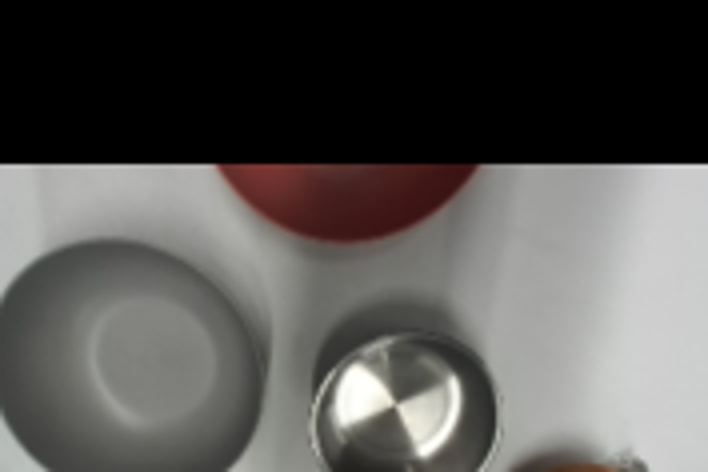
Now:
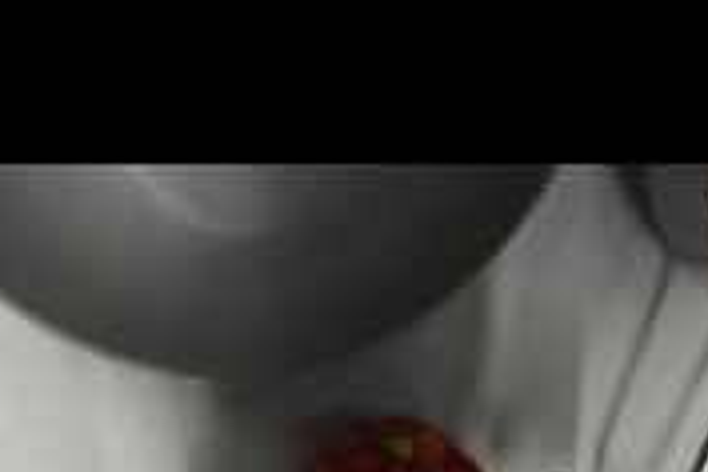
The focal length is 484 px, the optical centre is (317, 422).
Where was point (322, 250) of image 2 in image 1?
[182, 433]
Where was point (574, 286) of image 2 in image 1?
[301, 456]
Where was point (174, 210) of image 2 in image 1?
[119, 407]
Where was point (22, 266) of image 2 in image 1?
[52, 448]
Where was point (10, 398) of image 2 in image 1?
out of view
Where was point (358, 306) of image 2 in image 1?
out of view
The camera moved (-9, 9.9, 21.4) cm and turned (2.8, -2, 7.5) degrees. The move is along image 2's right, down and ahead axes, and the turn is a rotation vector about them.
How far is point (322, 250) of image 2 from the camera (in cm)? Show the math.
Match in image 1: (182, 433)
Lens distortion: small
With the camera's turn undone = (182, 433) rotated by (-2.8, 2, -7.5) degrees = (204, 473)
Disparity in y = 473 - 250 = 223 px
Pixels from centre = 473 - 422 = 51 px
Depth = (focal length · move down - pixels from centre · move ahead) / disparity = (484 · 9.9 - 51 · 21.4) / 223 = (4791.6 - 1091.4) / 223 = 3700.2 / 223 = 16.6 cm
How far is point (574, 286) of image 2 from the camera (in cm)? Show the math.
Match in image 1: (301, 456)
Lens distortion: small
With the camera's turn undone = (301, 456) rotated by (-2.8, 2, -7.5) degrees = (324, 480)
Disparity in x = 324 - 574 = -250 px
Pixels from centre = 324 - 317 = 7 px
Depth = (focal length · move right - pixels from centre · move ahead) / disparity = (484 · (-9) - 7 · 21.4) / (-250) = (-4356 - 149.8) / (-250) = -4505.8 / (-250) = 18.0 cm
